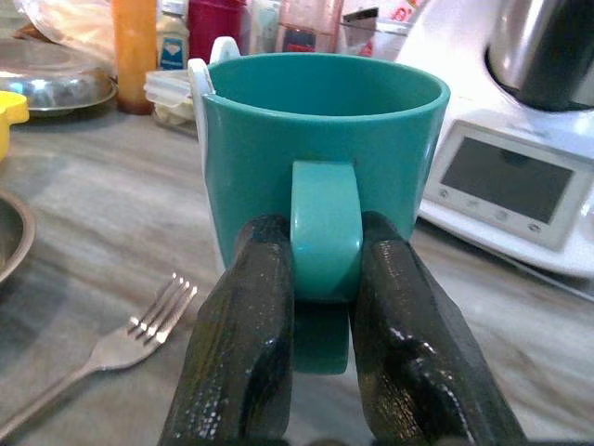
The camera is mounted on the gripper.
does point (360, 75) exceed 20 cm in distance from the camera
no
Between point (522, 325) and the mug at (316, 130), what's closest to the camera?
Of the two, point (522, 325) and the mug at (316, 130), the one nearest the camera is the mug at (316, 130).
